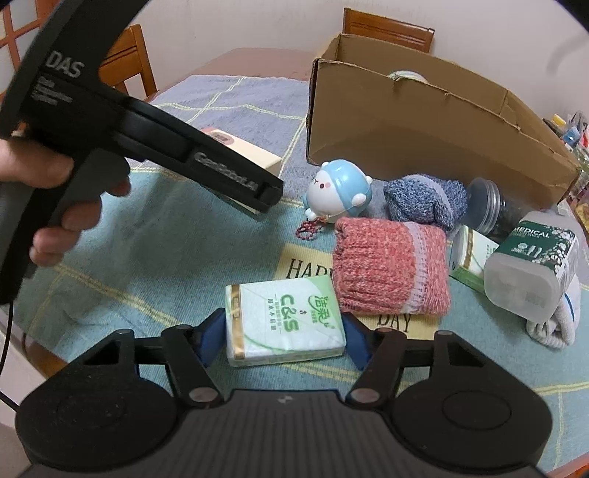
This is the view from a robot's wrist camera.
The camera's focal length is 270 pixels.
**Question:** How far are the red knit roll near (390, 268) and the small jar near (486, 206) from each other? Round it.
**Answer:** 12 centimetres

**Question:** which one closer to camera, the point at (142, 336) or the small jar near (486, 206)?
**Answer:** the point at (142, 336)

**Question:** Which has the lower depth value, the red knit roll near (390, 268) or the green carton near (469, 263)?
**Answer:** the red knit roll

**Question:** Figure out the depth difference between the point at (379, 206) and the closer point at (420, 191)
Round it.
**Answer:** 5 centimetres

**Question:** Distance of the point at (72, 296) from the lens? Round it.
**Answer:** 16 centimetres

